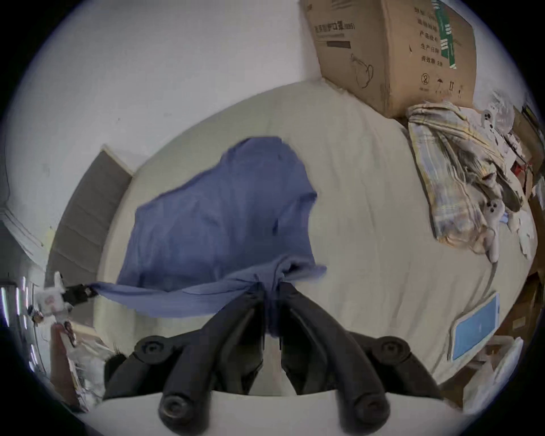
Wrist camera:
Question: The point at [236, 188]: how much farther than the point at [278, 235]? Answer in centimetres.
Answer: 8.0 cm

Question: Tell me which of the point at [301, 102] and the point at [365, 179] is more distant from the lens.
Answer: the point at [301, 102]

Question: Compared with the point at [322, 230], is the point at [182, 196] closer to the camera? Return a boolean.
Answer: false

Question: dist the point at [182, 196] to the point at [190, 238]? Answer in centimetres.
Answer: 14.7 cm

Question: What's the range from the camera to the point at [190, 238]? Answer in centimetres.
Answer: 32.4 cm

